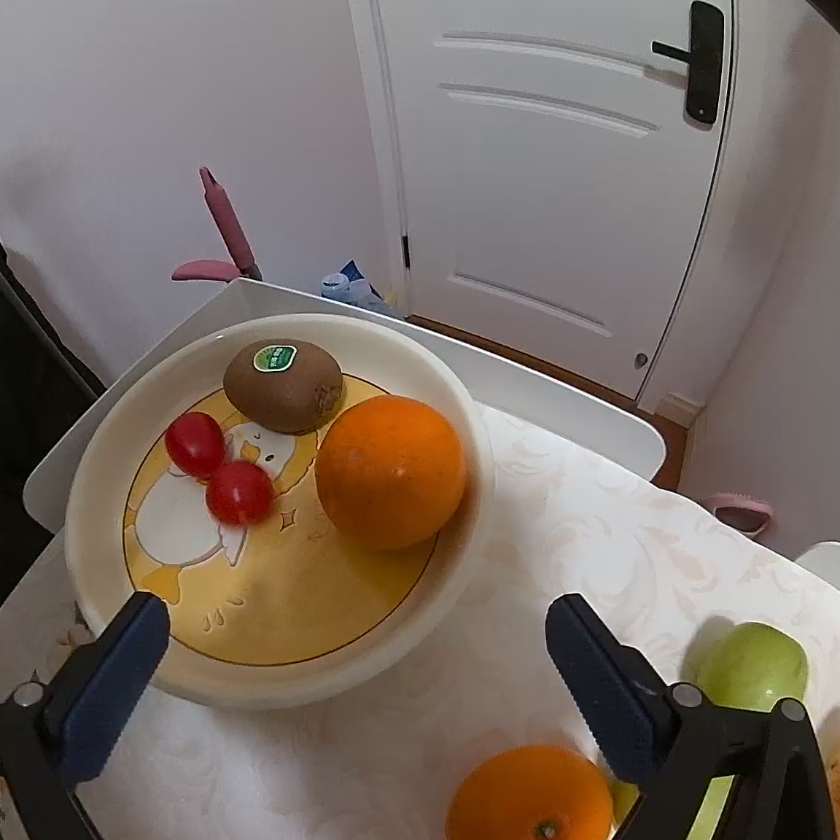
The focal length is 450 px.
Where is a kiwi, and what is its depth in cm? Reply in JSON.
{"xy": [284, 386], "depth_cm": 20.0}
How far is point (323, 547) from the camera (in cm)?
19.1
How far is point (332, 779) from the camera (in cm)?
14.2
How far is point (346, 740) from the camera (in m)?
0.150
